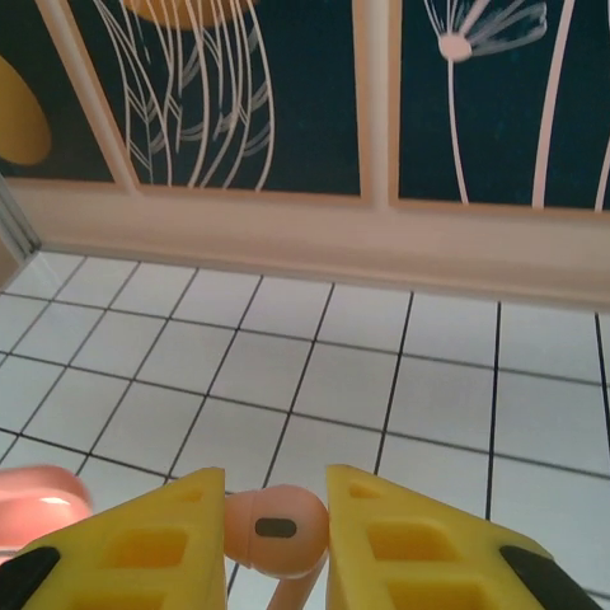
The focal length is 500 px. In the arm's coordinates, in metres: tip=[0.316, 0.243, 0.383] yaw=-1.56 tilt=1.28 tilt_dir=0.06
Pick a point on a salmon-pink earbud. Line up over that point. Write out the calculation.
Salmon-pink earbud: pixel (275, 533)
Where the gripper would land: (276, 495)
Gap right in the picture ≈ 0.000 m
Gap up in the picture ≈ -0.008 m
Picture right, in the arm's axes = (cos(yaw), sin(yaw)) = (cos(-1.56), sin(-1.56)) = (0.011, -1.000)
Picture up, in the arm's axes = (-sin(yaw), cos(yaw)) = (1.000, 0.011)
Move = gap right · picture right + gap up · picture up = 0.000 · (0.011, -1.000) + (-0.008) · (1.000, 0.011) = (-0.008, 0.000) m
Target = tip + move = (0.316, 0.243) + (-0.008, 0.000) = (0.308, 0.243) m
Length of the move = √((-0.008)² + 0.000²) = 0.008 m
Lined up before the move (within 0.02 m)? 0.008 < 0.02, so yes
